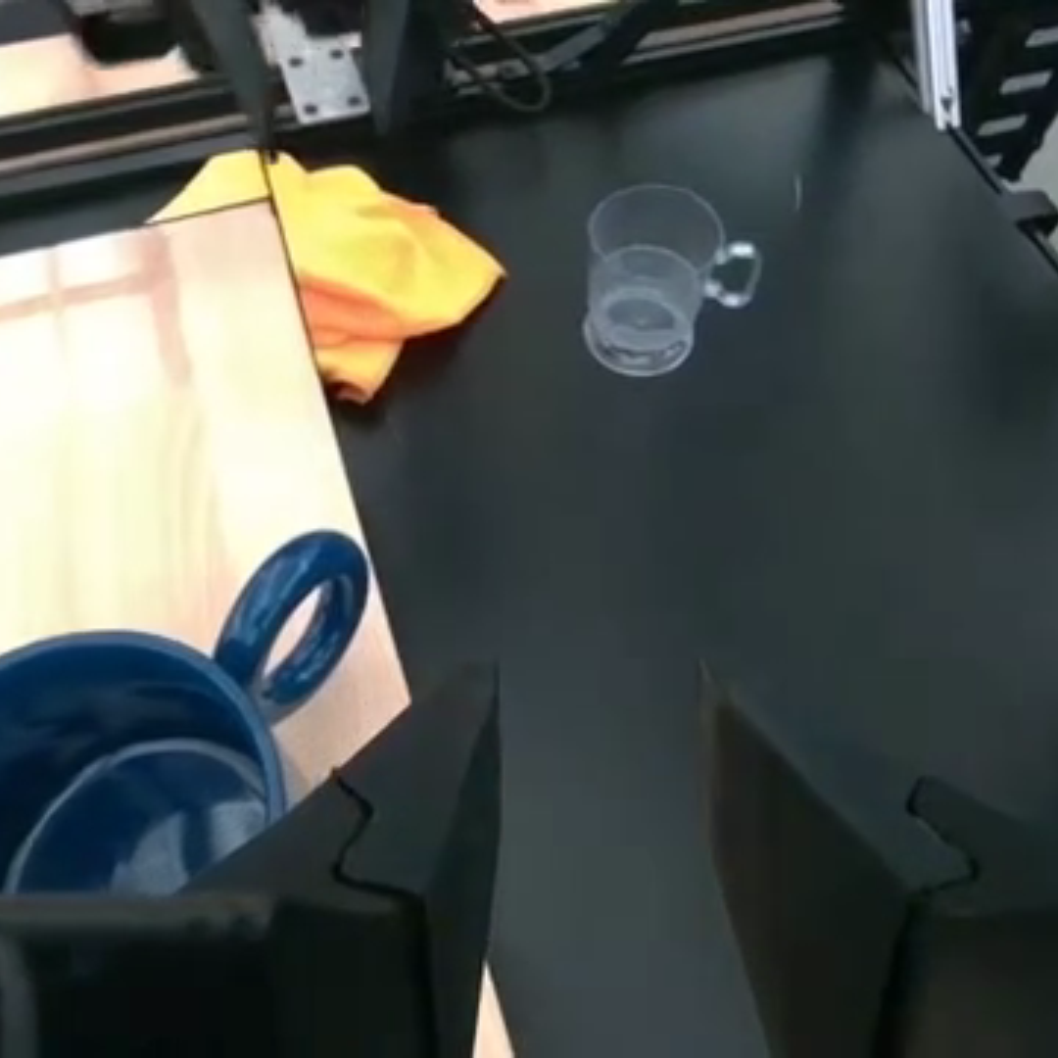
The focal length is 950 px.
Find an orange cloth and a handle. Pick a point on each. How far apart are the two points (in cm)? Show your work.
Orange cloth: pixel (398, 277), depth ≈ 57.9 cm
Handle: pixel (318, 562), depth ≈ 27.5 cm
Offset in the image plane ≈ 16.6 cm
Depth offset = 57.9 − 27.5 = 30.4 cm
Distance = √(offset in the image plane² + depth offset²) = √(16.6² + 30.4²) = 34.6 cm
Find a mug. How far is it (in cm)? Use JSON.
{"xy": [77, 777], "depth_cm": 28.7}
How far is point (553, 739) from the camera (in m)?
0.47
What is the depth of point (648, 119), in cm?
69.8
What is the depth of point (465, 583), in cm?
51.7
